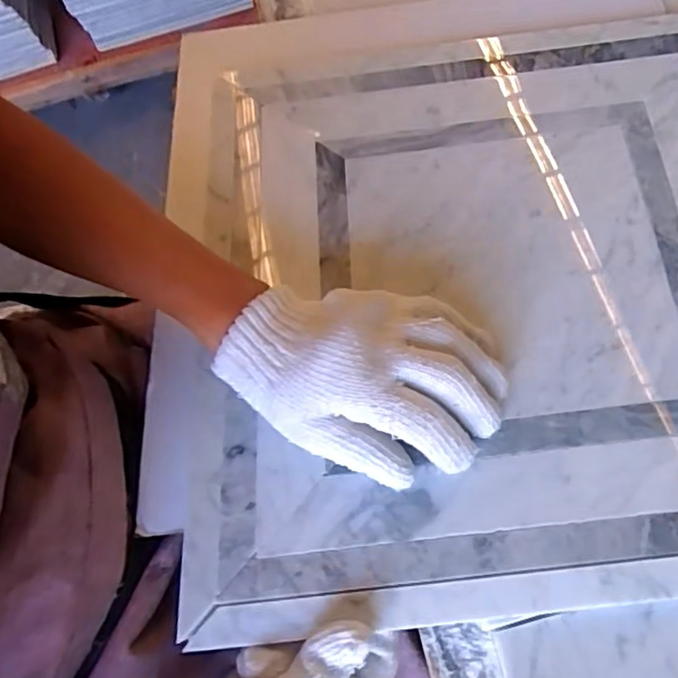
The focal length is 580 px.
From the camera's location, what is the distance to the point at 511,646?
297mm

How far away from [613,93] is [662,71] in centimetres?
4.2

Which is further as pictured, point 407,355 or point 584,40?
point 584,40

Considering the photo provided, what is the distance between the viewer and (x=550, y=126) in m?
0.387

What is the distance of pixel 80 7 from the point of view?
1.403 m

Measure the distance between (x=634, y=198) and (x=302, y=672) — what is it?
340 mm

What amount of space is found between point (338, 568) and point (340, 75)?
0.350 meters

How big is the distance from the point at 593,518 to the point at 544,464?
0.038 m

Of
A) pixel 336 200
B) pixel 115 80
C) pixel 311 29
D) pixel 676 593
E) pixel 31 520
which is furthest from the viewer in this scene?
pixel 115 80

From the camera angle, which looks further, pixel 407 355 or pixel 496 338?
pixel 496 338

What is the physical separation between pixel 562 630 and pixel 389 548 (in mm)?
100

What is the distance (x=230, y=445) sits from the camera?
35.6 cm

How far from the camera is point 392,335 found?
306 mm

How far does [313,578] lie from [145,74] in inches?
59.38

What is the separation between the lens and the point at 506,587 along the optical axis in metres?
0.295

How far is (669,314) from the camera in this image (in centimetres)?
32.0

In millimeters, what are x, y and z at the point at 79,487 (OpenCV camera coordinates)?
(-131, 78, 334)

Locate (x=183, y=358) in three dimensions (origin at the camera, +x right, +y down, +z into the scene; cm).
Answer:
(-9.3, 1.2, 39.0)

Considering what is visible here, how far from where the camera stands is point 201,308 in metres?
0.333

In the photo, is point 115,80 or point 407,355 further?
point 115,80

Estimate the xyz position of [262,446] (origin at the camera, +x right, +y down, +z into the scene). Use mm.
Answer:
(-40, 62, 351)

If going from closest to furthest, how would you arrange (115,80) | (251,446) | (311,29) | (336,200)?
(251,446) → (336,200) → (311,29) → (115,80)

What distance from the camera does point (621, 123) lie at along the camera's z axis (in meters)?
0.376
